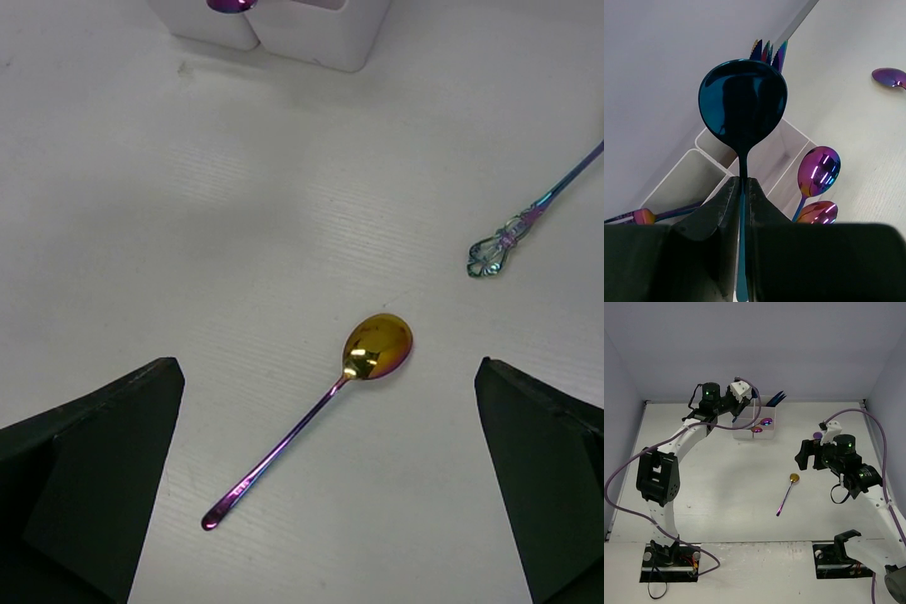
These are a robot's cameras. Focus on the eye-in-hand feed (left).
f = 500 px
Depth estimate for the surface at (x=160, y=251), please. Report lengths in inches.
~16.1 in.

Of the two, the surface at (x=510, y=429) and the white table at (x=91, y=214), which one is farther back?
The white table at (x=91, y=214).

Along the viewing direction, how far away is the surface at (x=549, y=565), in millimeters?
~97 mm.

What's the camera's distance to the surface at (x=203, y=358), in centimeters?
~38.3 cm.

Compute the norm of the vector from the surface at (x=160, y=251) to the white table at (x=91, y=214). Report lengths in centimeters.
~7.9 cm.

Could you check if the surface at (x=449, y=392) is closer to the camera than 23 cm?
No.

